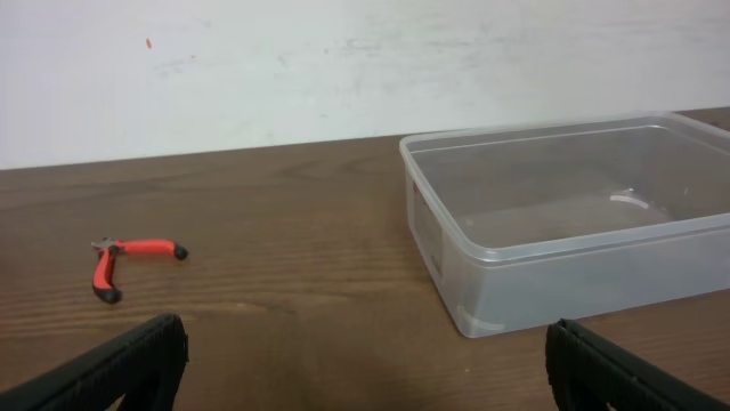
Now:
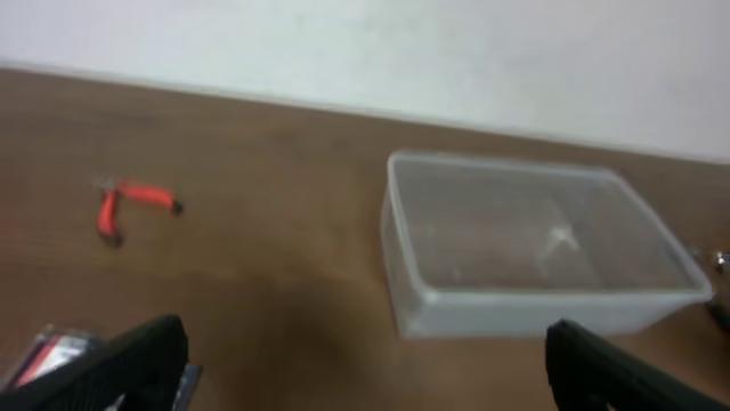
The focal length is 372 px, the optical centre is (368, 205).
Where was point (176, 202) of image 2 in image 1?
[178, 246]
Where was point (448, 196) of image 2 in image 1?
[478, 177]
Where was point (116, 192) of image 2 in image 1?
[113, 247]
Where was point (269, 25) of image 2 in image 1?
[256, 67]
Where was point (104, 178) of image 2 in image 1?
[105, 241]
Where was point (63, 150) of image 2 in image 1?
[64, 224]
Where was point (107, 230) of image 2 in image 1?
[103, 284]
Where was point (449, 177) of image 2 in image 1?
[473, 151]
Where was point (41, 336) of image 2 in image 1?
out of view
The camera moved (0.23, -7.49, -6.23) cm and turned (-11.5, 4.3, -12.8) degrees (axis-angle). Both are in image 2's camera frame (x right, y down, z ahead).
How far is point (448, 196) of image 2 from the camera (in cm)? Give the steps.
In image 1: (478, 177)
Lens distortion: small
With the camera's turn undone = (478, 177) rotated by (11.5, -4.3, 12.8) degrees = (463, 124)
Parallax in y = 124 - 196 = -72 px
Pixels from centre = 124 - 205 = -81 px
Depth = (focal length * move down - pixels from centre * move ahead) / parallax = (372 * (-7.49) - (-81) * (-6.23)) / (-72) = (-2786.28 - 504.63) / (-72) = -3290.91 / (-72) = 45.7 cm
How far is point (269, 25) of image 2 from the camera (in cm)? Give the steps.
In image 1: (256, 67)
Lens distortion: small
With the camera's turn undone = (256, 67) rotated by (11.5, -4.3, 12.8) degrees = (258, -59)
Parallax in y = -59 - 25 = -84 px
Pixels from centre = -59 - 205 = -264 px
Depth = (focal length * move down - pixels from centre * move ahead) / parallax = (372 * (-7.49) - (-264) * (-6.23)) / (-84) = (-2786.28 - 1644.72) / (-84) = -4431 / (-84) = 52.8 cm
